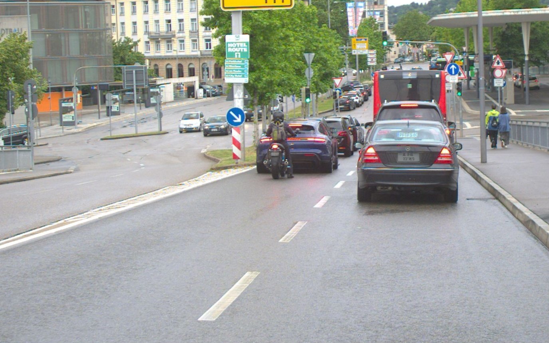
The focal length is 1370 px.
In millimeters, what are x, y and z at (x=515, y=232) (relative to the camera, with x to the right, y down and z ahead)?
(3054, 766, 17399)

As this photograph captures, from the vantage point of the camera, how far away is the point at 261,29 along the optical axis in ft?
171

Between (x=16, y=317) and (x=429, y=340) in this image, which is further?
(x=16, y=317)

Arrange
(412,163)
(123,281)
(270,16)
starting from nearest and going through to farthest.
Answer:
(123,281) < (412,163) < (270,16)

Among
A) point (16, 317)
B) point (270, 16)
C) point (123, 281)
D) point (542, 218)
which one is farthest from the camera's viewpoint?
point (270, 16)

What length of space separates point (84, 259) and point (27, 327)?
4.36 meters

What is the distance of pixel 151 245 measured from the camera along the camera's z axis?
15.5 metres

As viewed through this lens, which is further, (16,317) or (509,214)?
(509,214)

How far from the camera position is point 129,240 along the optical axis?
15.9m

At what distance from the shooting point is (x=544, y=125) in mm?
50113

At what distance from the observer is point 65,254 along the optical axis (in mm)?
14517

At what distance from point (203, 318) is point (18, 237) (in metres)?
7.31

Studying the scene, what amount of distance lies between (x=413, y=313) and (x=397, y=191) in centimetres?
1268

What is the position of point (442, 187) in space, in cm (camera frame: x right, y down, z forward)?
(273, 25, 2231)

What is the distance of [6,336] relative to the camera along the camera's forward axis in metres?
9.13

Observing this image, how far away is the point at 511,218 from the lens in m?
19.4

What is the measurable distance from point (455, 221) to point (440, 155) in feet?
11.2

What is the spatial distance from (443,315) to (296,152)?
22.1m

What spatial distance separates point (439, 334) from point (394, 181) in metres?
12.9

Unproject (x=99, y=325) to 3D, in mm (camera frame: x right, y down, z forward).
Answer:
(-1235, 1079, 9667)

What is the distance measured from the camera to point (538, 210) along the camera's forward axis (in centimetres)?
1920

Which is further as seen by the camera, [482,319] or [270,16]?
[270,16]

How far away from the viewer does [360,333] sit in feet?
30.7
